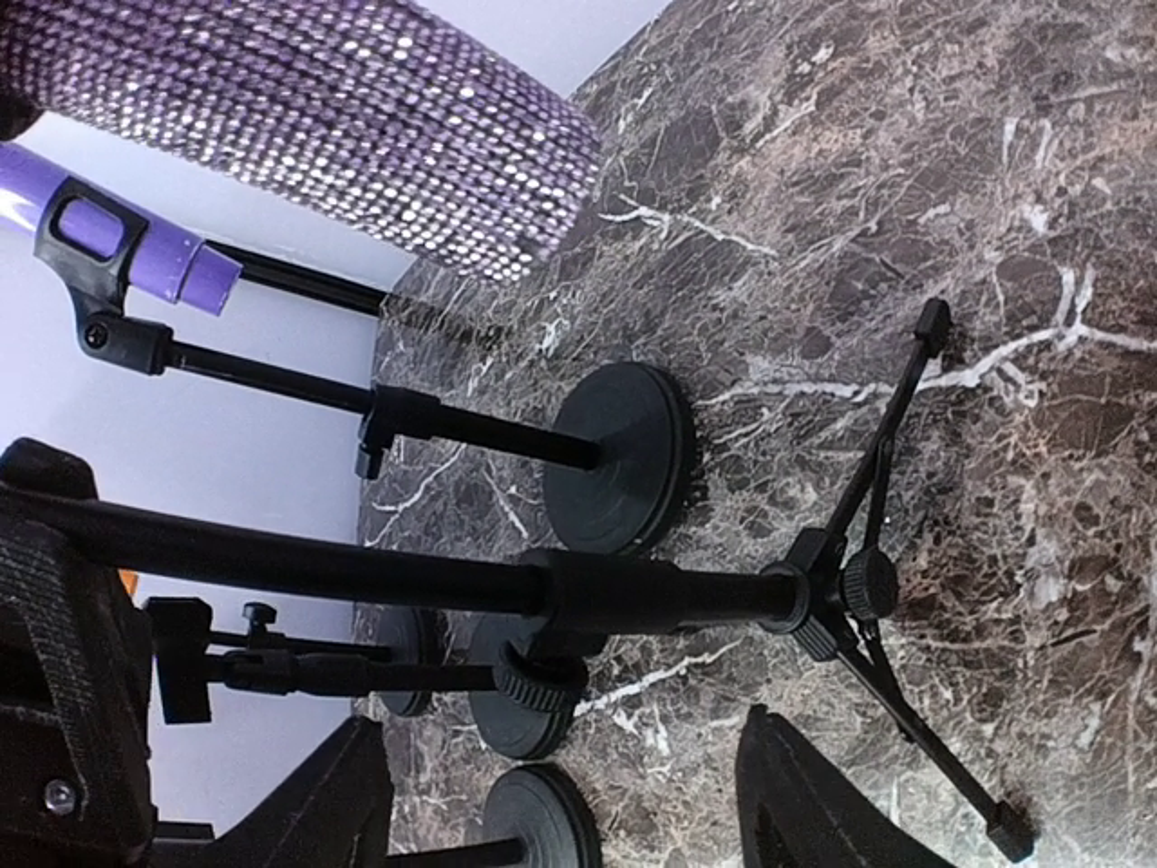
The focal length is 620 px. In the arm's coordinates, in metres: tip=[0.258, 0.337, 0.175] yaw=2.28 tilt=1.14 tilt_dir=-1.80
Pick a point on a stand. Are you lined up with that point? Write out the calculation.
Stand: at (575, 597)
Where the gripper would land if lowered vertically: (564, 749)
Offset right in the picture ≈ -0.014 m
Offset up in the picture ≈ 0.028 m
Picture right, in the arm's axes = (cos(yaw), sin(yaw)) = (cos(2.28), sin(2.28)) = (-0.651, 0.759)
Picture up, in the arm's axes = (-sin(yaw), cos(yaw)) = (-0.759, -0.651)
Move = offset right × picture right + offset up × picture up = -0.014 × (-0.651, 0.759) + 0.028 × (-0.759, -0.651) = (-0.012, -0.029) m
Goal = tip + move = (0.258, 0.337) + (-0.012, -0.029) = (0.246, 0.308) m
Distance to move = √((-0.012)² + (-0.029)²) = 0.031 m
Lined up (within 0.02 m)? 0.031 ≥ 0.02, so no
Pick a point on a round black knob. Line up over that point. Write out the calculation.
Round black knob: at (870, 583)
Where the gripper would land if lowered vertically: (564, 749)
Offset right in the picture ≈ 0.005 m
Offset up in the picture ≈ 0.032 m
Picture right, in the arm's axes = (cos(yaw), sin(yaw)) = (cos(2.28), sin(2.28)) = (-0.651, 0.759)
Picture up, in the arm's axes = (-sin(yaw), cos(yaw)) = (-0.759, -0.651)
Move = offset right × picture right + offset up × picture up = 0.005 × (-0.651, 0.759) + 0.032 × (-0.759, -0.651) = (-0.028, -0.017) m
Goal = tip + move = (0.258, 0.337) + (-0.028, -0.017) = (0.230, 0.320) m
Distance to move = √((-0.028)² + (-0.017)²) = 0.033 m
Lined up before the move (within 0.02 m)? 0.033 ≥ 0.02, so no
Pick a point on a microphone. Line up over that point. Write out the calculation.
Microphone: at (364, 109)
Where the gripper would land if lowered vertically: (564, 749)
Offset right in the picture ≈ 0.028 m (as if seen from straight overhead; perspective puts the point's pixel left of the landing spot)
Offset up in the picture ≈ 0.080 m
Picture right, in the arm's axes = (cos(yaw), sin(yaw)) = (cos(2.28), sin(2.28)) = (-0.651, 0.759)
Picture up, in the arm's axes = (-sin(yaw), cos(yaw)) = (-0.759, -0.651)
Move = offset right × picture right + offset up × picture up = 0.028 × (-0.651, 0.759) + 0.080 × (-0.759, -0.651) = (-0.079, -0.031) m
Goal = tip + move = (0.258, 0.337) + (-0.079, -0.031) = (0.179, 0.306) m
Distance to move = √((-0.079)² + (-0.031)²) = 0.085 m
Lined up before the move (within 0.02 m)? 0.085 ≥ 0.02, so no
